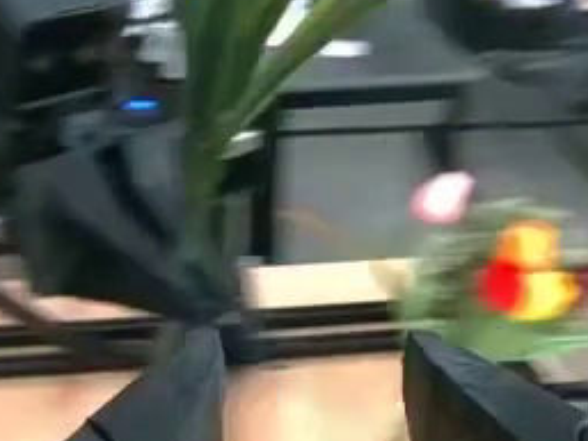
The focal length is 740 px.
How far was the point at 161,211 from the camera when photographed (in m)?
0.269

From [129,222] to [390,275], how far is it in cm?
79.4

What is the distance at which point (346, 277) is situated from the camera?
1.027 metres

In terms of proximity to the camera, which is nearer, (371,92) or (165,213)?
(165,213)

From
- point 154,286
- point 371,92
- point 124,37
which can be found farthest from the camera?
point 371,92

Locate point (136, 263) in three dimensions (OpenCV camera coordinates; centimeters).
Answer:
(-5.4, 1.5, 25.1)

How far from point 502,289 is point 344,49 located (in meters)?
0.935

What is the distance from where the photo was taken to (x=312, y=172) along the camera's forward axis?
117.65 inches

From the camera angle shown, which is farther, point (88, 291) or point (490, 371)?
point (88, 291)

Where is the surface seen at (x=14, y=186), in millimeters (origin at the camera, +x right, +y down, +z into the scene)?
(-100, -12, 260)

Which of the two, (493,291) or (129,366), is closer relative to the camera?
(493,291)

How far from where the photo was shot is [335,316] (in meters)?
0.946

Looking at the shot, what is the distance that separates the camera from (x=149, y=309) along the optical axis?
0.258m

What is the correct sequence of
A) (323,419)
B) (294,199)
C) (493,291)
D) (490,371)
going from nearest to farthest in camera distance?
(490,371) → (493,291) → (323,419) → (294,199)

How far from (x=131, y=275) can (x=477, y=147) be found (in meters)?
3.125

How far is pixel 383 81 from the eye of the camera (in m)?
1.266

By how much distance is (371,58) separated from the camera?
1350 mm

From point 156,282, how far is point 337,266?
0.810 m

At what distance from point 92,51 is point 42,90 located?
0.024 meters

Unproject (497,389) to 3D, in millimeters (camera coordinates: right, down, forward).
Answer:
(23, 19, 85)

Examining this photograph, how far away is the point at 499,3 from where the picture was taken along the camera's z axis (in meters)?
2.371

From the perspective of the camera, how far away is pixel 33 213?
25.9 cm

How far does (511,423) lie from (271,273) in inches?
37.57
